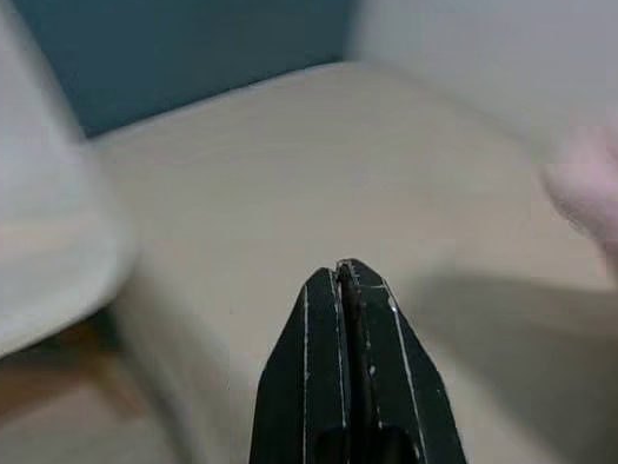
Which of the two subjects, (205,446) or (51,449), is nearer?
(205,446)

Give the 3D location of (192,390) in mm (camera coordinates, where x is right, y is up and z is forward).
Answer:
(-169, -229, 700)

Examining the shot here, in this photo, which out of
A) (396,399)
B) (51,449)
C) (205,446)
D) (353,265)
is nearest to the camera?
(396,399)

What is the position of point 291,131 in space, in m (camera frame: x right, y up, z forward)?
(-0.035, 0.197, 0.938)

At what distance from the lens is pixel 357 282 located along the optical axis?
93mm

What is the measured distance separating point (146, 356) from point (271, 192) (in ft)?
1.100

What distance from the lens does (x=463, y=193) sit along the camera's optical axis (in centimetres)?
88.3

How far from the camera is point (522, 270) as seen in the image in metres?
0.791

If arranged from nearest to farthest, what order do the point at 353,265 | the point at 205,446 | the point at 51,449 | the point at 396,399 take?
the point at 396,399 < the point at 353,265 < the point at 205,446 < the point at 51,449

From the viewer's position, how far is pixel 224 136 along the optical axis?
2.945ft

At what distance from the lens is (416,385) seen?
7.3 cm

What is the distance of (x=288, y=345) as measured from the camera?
8.0cm

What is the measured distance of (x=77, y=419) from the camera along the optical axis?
93.6 cm

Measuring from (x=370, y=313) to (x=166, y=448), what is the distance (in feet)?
3.203

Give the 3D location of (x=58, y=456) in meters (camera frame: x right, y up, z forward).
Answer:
(-0.460, -0.412, 0.888)

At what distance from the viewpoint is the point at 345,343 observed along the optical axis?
3.09 inches

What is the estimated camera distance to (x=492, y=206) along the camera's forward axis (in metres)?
0.872

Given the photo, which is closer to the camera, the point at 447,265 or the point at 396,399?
the point at 396,399

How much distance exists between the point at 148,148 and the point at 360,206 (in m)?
0.390

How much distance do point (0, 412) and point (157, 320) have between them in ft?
1.487

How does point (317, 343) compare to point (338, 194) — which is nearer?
point (317, 343)

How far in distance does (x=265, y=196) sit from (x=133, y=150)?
25.5cm

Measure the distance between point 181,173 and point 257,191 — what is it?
0.440 ft
